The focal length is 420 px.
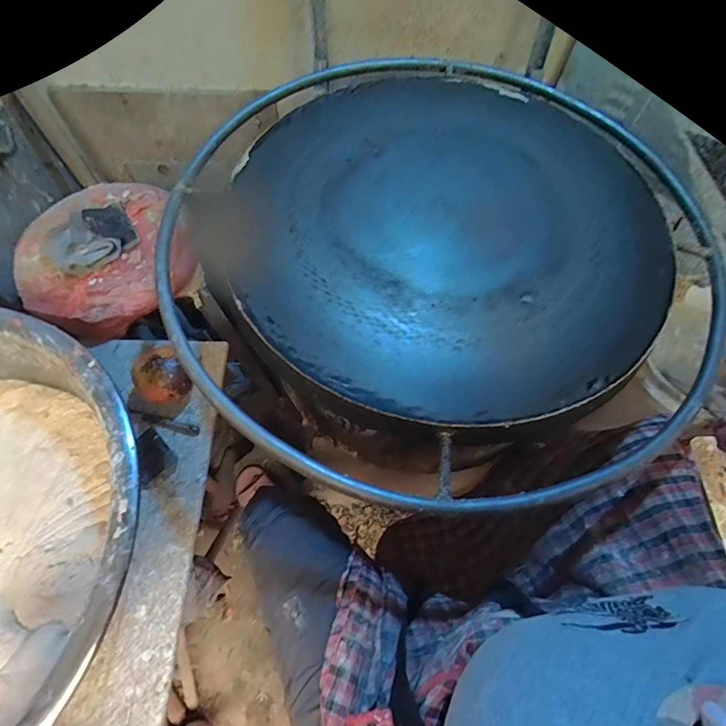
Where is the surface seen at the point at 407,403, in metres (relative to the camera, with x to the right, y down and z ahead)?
(0.051, 0.047, 0.482)

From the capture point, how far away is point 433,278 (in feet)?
1.837

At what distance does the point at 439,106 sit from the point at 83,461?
838mm

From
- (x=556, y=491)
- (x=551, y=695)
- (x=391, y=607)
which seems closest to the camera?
(x=551, y=695)

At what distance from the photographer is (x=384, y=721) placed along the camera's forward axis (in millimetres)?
373

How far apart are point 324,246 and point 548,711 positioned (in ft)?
1.686

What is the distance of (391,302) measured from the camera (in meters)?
0.536

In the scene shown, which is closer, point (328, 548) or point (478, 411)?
point (478, 411)

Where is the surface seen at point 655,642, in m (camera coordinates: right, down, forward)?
(0.161, 0.155, 0.232)

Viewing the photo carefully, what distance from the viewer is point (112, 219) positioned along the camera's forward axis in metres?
0.757

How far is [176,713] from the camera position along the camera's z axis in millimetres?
977

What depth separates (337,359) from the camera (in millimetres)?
500

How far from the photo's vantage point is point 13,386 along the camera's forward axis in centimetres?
63.9

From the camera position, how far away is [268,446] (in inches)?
18.39

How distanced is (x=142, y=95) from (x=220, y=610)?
1.135m

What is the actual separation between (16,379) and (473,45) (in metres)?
1.087

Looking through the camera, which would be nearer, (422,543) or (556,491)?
(556,491)

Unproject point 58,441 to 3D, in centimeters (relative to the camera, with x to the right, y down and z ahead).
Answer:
(-44.0, 11.3, 60.5)

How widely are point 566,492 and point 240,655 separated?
104.9 cm

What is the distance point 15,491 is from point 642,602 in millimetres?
726

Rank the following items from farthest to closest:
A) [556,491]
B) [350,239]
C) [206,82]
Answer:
[206,82], [350,239], [556,491]

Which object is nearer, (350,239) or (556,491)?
(556,491)

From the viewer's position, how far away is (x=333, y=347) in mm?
508
